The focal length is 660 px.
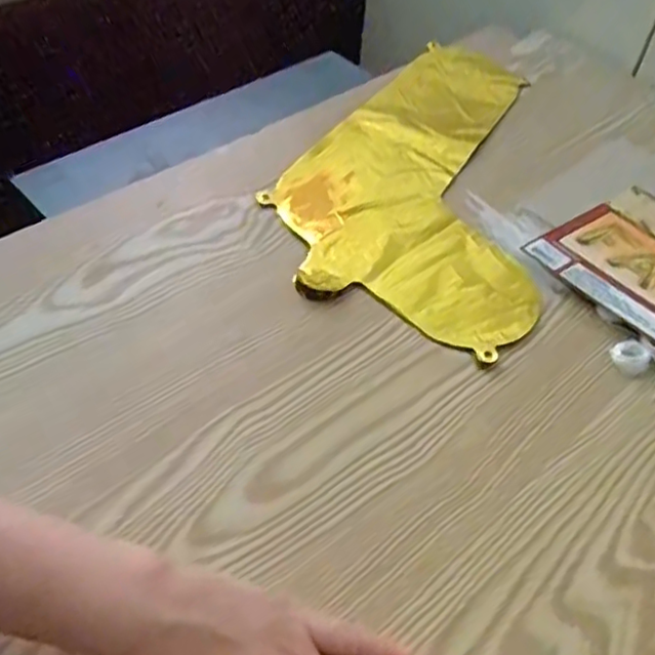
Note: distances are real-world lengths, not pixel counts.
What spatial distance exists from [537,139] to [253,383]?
410 millimetres

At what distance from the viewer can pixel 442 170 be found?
0.617 meters

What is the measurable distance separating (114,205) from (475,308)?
306 millimetres

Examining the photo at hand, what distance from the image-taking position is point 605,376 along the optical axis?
465mm

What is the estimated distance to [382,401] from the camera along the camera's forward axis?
1.450 feet

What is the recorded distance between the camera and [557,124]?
0.687 metres

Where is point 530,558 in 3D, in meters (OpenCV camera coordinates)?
(0.116, 0.132, 0.376)

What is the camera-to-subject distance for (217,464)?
40.1 cm

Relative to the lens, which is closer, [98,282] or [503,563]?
[503,563]

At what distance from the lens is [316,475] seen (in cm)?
40.1

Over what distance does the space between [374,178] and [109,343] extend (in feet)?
0.922

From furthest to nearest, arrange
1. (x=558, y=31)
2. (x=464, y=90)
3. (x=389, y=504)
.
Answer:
(x=558, y=31) → (x=464, y=90) → (x=389, y=504)

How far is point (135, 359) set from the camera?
0.446m

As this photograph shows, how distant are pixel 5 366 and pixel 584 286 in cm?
42.9

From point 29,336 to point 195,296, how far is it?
117mm

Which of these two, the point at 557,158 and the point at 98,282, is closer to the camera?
the point at 98,282

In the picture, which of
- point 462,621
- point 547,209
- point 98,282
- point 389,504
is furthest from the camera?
point 547,209

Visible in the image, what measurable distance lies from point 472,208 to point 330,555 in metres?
0.342

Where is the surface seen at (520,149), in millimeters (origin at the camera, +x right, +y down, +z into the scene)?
(189, -175, 644)

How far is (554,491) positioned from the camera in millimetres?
406

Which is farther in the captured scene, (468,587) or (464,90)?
(464,90)

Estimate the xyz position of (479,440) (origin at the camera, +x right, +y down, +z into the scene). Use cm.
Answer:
(9.9, 7.3, 42.6)

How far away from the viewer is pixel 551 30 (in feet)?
2.672
